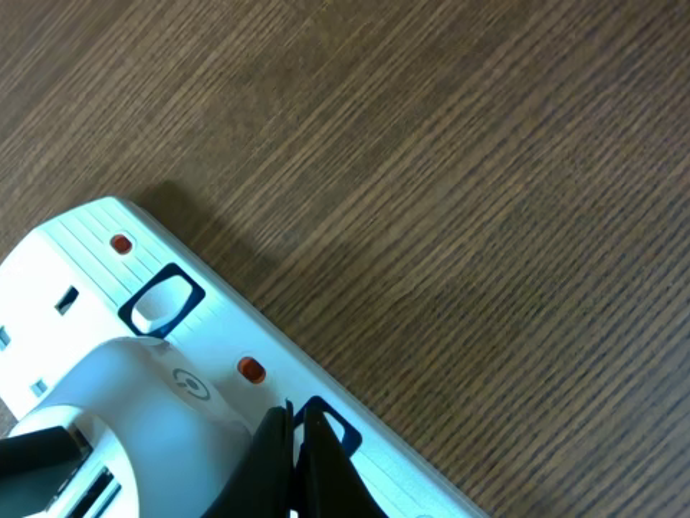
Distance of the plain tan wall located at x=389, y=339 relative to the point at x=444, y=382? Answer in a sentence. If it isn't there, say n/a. n/a
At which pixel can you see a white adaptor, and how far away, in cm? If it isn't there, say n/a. x=147, y=417, 8 cm
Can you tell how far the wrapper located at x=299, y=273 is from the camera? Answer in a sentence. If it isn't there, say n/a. n/a
